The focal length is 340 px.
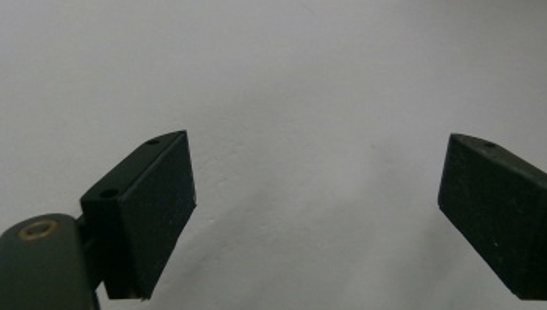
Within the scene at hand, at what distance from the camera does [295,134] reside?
14.2 cm

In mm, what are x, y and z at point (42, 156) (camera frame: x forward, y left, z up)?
(143, 93, -1)

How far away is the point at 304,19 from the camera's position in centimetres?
17.7

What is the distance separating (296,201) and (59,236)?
3.11 inches

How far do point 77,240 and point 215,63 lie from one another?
0.379 feet

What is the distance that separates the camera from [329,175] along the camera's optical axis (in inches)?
5.22

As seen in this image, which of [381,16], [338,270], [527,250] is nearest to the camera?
[527,250]

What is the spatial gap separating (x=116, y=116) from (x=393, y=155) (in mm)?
119

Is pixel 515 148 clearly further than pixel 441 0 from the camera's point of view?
No

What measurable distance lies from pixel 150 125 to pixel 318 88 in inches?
2.97

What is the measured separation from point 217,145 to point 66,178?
6.0cm

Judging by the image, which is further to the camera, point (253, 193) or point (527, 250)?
point (253, 193)

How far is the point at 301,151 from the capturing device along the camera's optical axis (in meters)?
0.138

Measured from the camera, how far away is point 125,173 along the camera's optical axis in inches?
3.11

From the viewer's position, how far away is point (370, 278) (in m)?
0.113

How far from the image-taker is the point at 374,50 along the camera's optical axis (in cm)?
16.5

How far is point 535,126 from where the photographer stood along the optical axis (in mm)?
139

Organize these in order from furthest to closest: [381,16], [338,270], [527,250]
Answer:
1. [381,16]
2. [338,270]
3. [527,250]

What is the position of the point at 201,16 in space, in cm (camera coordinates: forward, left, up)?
(18.1, 3.7, 7.3)

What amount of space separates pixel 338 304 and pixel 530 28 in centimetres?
17.2

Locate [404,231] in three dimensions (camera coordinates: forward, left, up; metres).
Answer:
(0.120, -0.048, -0.028)

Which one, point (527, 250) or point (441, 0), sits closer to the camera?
point (527, 250)

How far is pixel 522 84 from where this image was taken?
151mm
